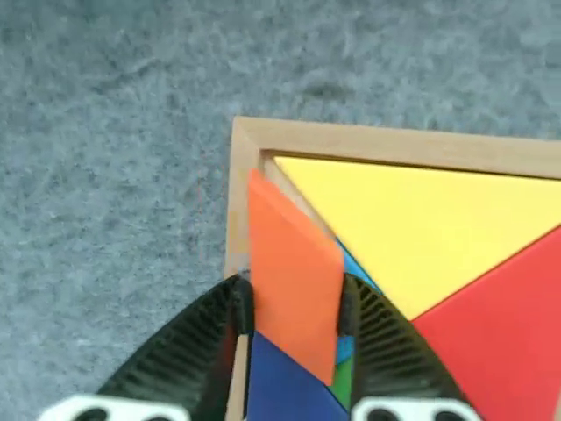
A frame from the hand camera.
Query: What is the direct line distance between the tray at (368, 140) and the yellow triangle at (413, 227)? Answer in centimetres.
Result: Around 3.0 centimetres.
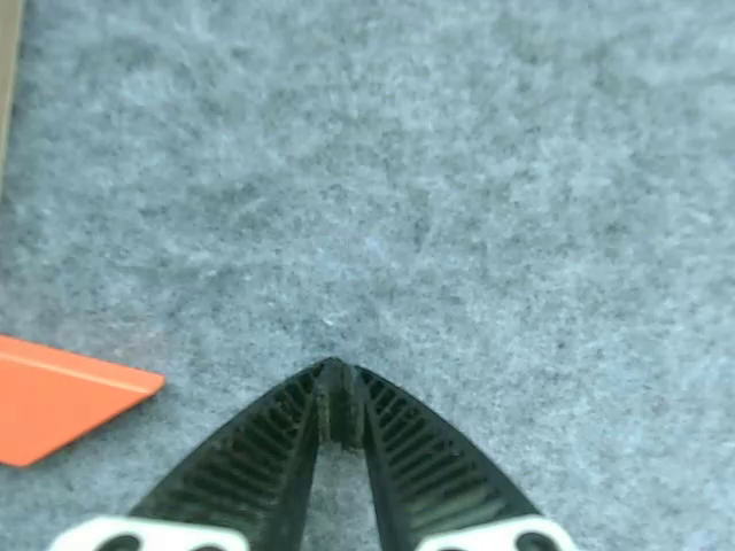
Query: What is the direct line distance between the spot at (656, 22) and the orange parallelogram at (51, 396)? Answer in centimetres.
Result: Around 14.4 centimetres.
